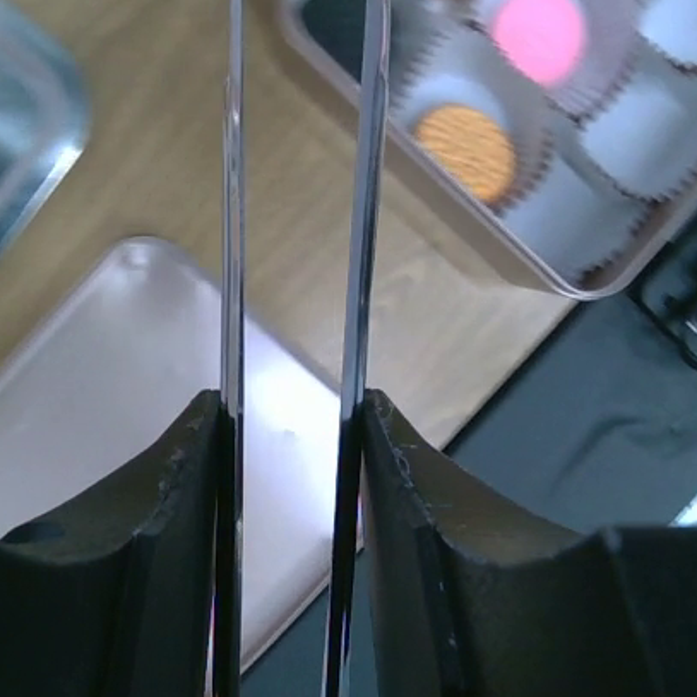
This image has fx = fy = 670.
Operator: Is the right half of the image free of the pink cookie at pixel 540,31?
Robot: no
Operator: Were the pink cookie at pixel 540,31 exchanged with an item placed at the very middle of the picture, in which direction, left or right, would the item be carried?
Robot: right
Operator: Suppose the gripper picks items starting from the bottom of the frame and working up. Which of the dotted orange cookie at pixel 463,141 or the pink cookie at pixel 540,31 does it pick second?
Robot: the pink cookie
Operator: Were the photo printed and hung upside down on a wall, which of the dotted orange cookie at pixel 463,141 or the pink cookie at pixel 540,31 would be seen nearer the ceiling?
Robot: the dotted orange cookie
